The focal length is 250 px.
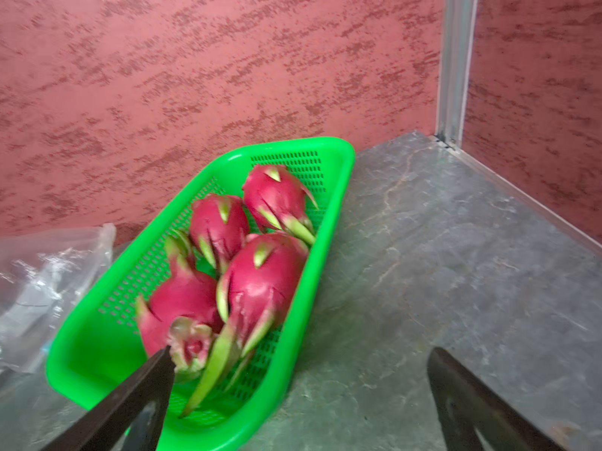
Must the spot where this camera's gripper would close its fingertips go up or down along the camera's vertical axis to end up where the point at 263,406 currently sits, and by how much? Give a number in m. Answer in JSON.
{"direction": "down", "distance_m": 0.060}

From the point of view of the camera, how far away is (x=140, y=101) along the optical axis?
1.312ft

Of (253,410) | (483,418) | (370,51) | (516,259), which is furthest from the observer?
(370,51)

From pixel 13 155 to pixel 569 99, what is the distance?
808 millimetres

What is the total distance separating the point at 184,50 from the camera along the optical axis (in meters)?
0.370

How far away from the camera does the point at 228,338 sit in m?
0.238

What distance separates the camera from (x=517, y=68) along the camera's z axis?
0.346m

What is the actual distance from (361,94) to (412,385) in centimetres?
41.8

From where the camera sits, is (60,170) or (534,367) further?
(60,170)

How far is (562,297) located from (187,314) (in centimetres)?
36.0

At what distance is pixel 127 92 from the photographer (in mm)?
389

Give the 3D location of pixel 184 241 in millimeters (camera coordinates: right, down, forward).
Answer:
(-160, 20, 348)

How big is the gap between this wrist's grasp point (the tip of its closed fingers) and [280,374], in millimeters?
97

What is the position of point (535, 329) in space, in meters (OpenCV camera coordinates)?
(0.212, 0.088, 0.232)

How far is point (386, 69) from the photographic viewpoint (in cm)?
43.7

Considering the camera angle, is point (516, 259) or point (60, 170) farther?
point (60, 170)

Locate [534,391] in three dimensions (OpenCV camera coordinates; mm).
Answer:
(186, 124, 205)

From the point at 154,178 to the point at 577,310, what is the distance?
608 mm

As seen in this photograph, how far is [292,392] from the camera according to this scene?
25.4cm

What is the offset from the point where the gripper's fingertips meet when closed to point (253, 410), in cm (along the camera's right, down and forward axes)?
(-3.0, 6.1, 6.8)

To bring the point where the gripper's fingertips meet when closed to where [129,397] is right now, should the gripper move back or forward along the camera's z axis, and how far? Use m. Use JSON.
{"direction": "back", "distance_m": 0.022}

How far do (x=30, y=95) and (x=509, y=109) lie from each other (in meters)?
0.719

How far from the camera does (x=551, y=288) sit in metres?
0.251

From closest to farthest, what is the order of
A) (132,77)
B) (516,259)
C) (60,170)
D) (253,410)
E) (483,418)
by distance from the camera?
1. (483,418)
2. (253,410)
3. (516,259)
4. (132,77)
5. (60,170)

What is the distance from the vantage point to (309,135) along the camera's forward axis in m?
0.479

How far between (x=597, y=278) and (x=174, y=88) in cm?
56.8

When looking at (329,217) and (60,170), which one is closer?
(329,217)
